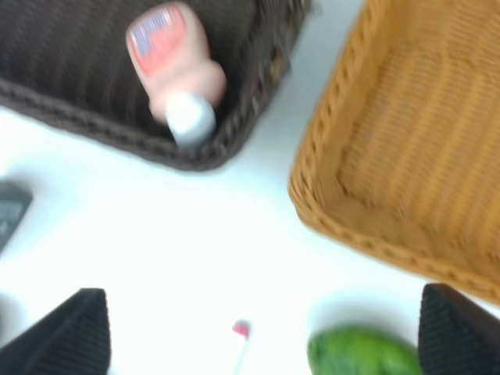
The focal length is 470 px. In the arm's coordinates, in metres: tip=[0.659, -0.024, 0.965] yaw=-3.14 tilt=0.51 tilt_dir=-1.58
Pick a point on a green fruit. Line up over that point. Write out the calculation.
Green fruit: at (351, 349)
Where the gripper would land: (254, 266)
Error right in the picture ≈ 0.059 m
Error up in the picture ≈ -0.048 m
Picture right, in the arm's axes = (cos(yaw), sin(yaw)) = (cos(-3.14), sin(-3.14)) = (-1.000, -0.002)
Picture up, in the arm's axes = (-sin(yaw), cos(yaw)) = (0.002, -1.000)
Move = error right × picture right + error up × picture up = 0.059 × (-1.000, -0.002) + (-0.048) × (0.002, -1.000) = (-0.059, 0.048) m
Goal = tip + move = (0.659, -0.024) + (-0.059, 0.048) = (0.600, 0.024) m
Distance to move = √((-0.059)² + 0.048²) = 0.076 m
Already lined up (within 0.02 m)? 0.076 ≥ 0.02, so no
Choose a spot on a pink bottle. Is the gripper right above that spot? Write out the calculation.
Pink bottle: at (167, 43)
Where the gripper would land: (254, 266)
Error right in the picture ≈ -0.056 m
Error up in the picture ≈ 0.146 m
Picture right, in the arm's axes = (cos(yaw), sin(yaw)) = (cos(-3.14), sin(-3.14)) = (-1.000, -0.002)
Picture up, in the arm's axes = (-sin(yaw), cos(yaw)) = (0.002, -1.000)
Move = error right × picture right + error up × picture up = -0.056 × (-1.000, -0.002) + 0.146 × (0.002, -1.000) = (0.056, -0.146) m
Goal = tip + move = (0.659, -0.024) + (0.056, -0.146) = (0.715, -0.170) m
Distance to move = √(0.056² + (-0.146)²) = 0.156 m
Lined up (within 0.02 m)? 0.156 ≥ 0.02, so no
